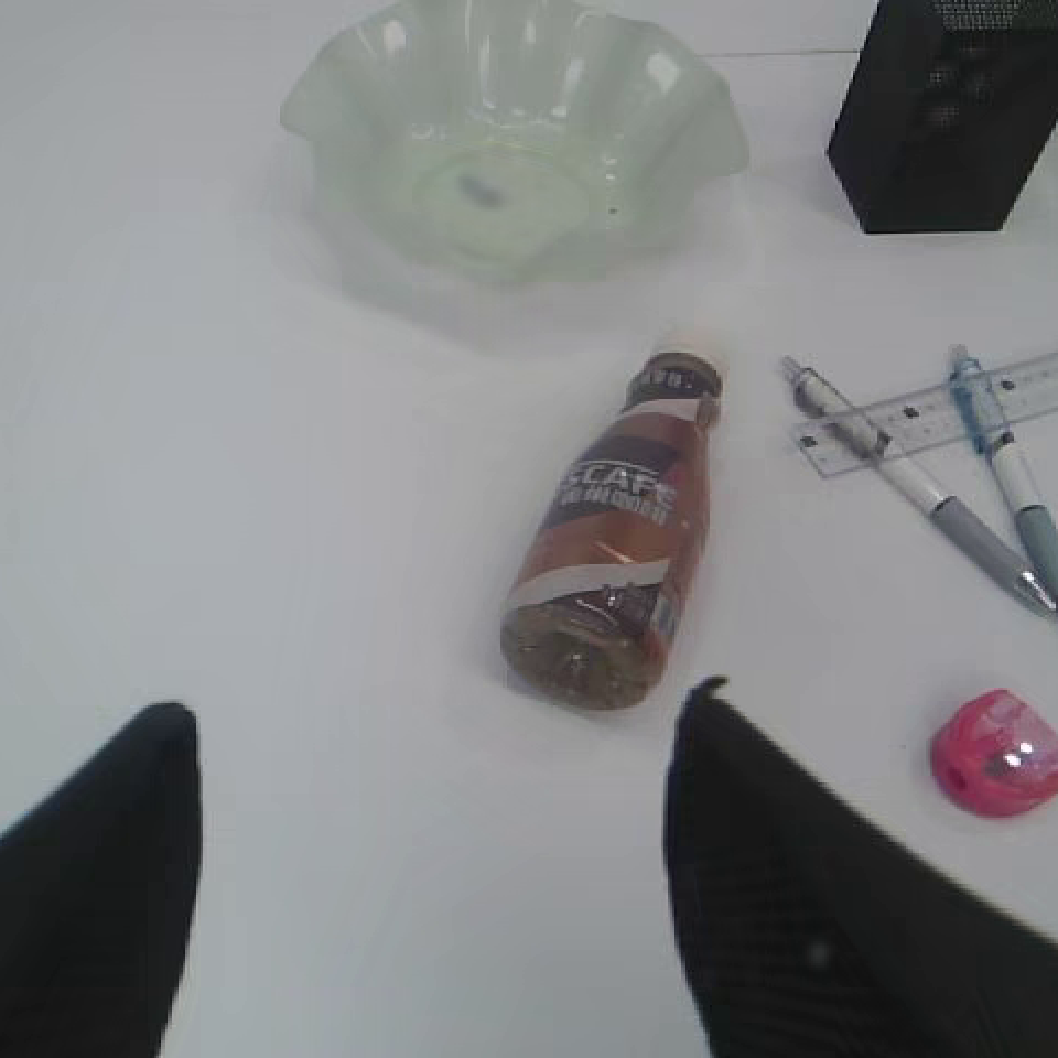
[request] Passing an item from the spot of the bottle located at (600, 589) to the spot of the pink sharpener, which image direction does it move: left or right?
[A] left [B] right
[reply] B
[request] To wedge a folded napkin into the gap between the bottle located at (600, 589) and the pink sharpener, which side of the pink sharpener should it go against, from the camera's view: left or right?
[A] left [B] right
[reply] A
